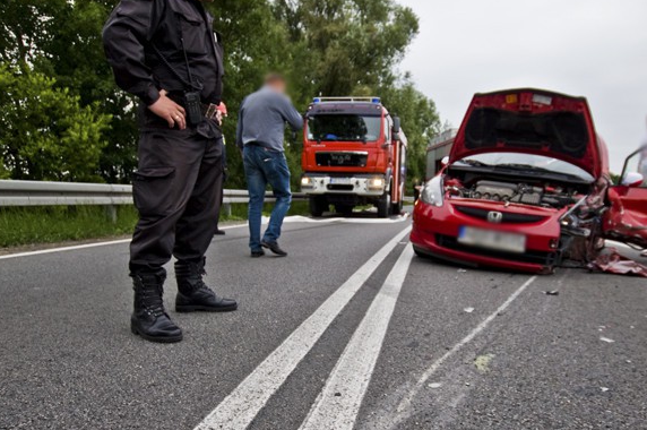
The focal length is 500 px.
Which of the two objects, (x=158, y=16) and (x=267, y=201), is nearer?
(x=158, y=16)

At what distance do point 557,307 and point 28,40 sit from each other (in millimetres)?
15701

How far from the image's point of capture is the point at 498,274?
4.69 metres

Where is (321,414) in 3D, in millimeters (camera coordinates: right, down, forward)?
(-3, 677, 1676)

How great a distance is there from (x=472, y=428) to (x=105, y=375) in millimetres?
1442

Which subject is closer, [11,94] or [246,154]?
[246,154]

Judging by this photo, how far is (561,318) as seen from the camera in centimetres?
303

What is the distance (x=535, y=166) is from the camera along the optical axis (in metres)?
5.90

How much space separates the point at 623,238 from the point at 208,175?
4916mm

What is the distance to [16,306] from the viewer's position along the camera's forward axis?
320 cm

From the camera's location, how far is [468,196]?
5.46 metres

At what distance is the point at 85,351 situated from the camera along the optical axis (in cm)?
236

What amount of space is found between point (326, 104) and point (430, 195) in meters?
9.08

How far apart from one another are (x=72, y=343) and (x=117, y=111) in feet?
47.4

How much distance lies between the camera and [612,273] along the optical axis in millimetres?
4941

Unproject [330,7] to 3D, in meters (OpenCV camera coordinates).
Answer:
(0.53, -12.65, 30.92)

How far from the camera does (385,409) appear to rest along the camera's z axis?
1.74 metres

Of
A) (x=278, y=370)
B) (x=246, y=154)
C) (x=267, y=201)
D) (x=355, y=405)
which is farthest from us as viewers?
(x=267, y=201)

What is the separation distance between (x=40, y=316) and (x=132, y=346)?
2.84 feet

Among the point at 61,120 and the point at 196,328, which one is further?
the point at 61,120

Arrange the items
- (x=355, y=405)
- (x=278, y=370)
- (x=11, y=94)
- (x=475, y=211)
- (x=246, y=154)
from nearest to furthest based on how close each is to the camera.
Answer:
(x=355, y=405), (x=278, y=370), (x=475, y=211), (x=246, y=154), (x=11, y=94)

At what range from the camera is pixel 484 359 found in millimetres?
2272

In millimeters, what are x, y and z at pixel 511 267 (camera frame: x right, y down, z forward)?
(1832, 511, 4687)
